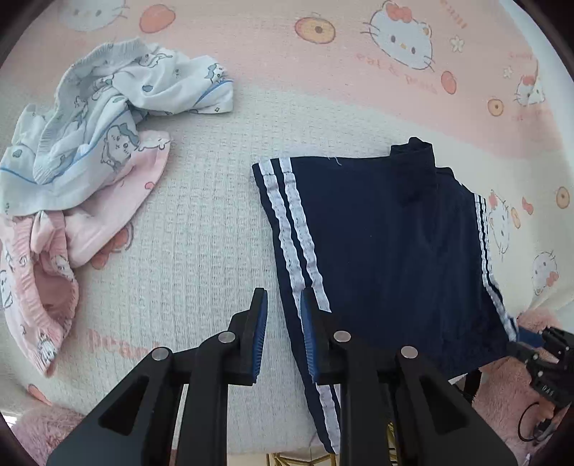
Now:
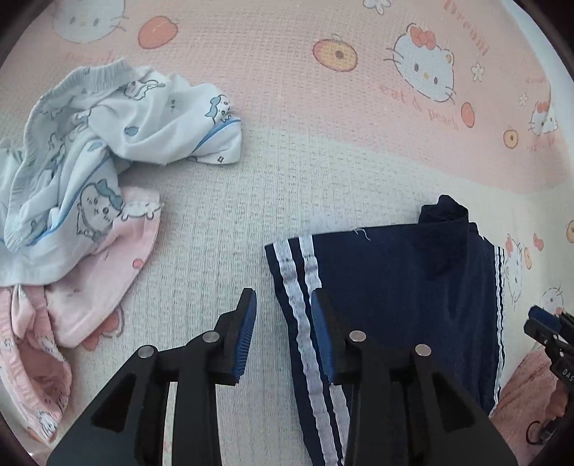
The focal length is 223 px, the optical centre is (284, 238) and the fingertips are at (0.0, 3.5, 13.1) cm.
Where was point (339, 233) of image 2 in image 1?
[313, 157]
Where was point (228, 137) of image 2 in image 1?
[223, 93]
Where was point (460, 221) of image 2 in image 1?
[423, 151]
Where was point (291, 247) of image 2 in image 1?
[272, 165]
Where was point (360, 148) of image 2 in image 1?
[334, 102]
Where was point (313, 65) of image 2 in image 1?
[295, 39]
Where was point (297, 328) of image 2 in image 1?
[279, 226]
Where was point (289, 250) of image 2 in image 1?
[271, 167]
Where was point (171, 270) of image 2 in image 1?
[176, 189]
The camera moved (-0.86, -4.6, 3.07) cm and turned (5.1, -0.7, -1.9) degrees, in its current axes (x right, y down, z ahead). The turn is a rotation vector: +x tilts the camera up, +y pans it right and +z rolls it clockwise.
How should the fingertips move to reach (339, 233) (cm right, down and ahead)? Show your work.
In image 1: (313, 157)
Lens distortion: too large to triangulate
Depth ≈ 15.6 cm
Right of the camera = (x − centre x) × depth / focal length = (339 − 284) × 15.6 / 223 = 3.8 cm
Down from the camera = (y − centre y) × depth / focal length = (233 − 238) × 15.6 / 223 = -0.3 cm
Offset = (right, down, depth) − fingertips = (3.8, -0.3, 15.6) − (0.0, 3.5, 13.1) = (3.8, -3.8, 2.5) cm
Would the fingertips close on that exact spot? no
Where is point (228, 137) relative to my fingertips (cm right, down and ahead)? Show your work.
In image 1: (223, 93)
Lens distortion: too large to triangulate
Depth ≈ 15.5 cm
Right of the camera ≈ -4.3 cm
Down from the camera ≈ -7.8 cm
Offset = (right, down, depth) − fingertips = (-4.3, -7.8, 15.5) − (0.0, 3.5, 13.1) = (-4.3, -11.3, 2.4) cm
Would the fingertips close on that exact spot? no
